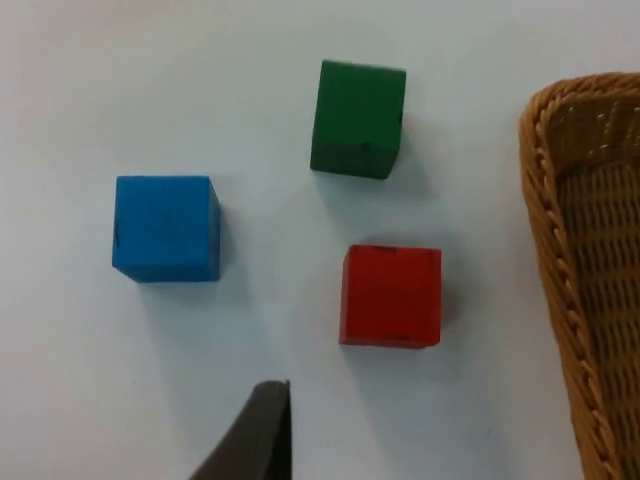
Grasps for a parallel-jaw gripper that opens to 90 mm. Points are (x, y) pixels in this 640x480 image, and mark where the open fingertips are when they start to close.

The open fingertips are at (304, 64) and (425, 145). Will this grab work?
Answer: Yes

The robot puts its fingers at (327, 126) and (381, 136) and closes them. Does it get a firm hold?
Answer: No

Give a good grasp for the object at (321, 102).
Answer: [[296, 121], [413, 135]]

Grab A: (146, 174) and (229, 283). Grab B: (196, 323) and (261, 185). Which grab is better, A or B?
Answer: A

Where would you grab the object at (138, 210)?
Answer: [[109, 236], [236, 236]]

